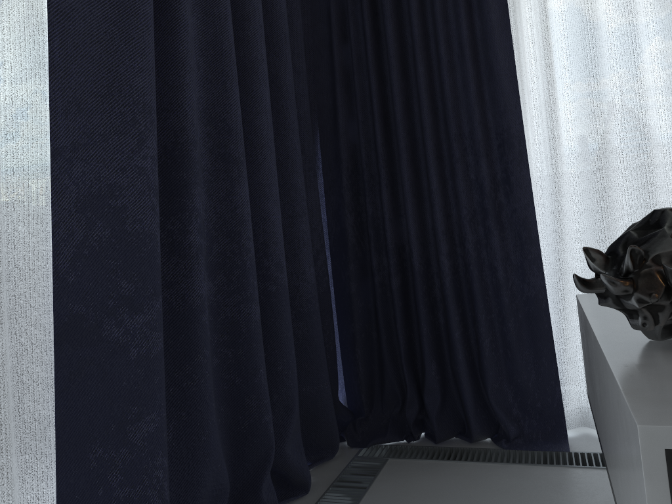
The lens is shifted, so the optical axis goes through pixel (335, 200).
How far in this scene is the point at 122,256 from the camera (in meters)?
1.00

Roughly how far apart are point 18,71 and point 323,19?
130cm

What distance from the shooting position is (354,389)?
6.38ft

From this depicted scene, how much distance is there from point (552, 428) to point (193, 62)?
1.46m

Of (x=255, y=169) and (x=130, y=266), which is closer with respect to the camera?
(x=130, y=266)

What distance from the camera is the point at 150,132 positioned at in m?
1.07

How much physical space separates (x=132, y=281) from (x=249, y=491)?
63 cm

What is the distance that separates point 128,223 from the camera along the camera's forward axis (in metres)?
1.01

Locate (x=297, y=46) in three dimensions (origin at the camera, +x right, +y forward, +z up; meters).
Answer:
(-0.12, 1.88, 0.50)

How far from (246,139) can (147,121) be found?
1.46 ft

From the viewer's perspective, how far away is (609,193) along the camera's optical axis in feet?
5.77

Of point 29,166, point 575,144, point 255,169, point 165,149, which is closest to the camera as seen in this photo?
point 29,166

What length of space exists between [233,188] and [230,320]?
301mm

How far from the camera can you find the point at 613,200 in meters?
1.76

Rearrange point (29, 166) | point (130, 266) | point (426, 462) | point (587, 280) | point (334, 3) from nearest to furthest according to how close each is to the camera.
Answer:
point (587, 280)
point (29, 166)
point (130, 266)
point (426, 462)
point (334, 3)

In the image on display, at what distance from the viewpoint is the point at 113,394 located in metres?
0.96

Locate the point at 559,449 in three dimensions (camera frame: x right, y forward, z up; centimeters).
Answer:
(64, 167, -72)

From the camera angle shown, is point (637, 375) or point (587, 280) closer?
point (637, 375)

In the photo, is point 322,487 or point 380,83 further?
point 380,83

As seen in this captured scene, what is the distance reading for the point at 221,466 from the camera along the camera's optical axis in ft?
4.07

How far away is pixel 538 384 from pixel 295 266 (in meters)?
0.82

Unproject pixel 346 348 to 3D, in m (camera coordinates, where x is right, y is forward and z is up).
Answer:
(0.04, 1.96, -0.50)

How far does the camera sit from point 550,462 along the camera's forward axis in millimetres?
1658
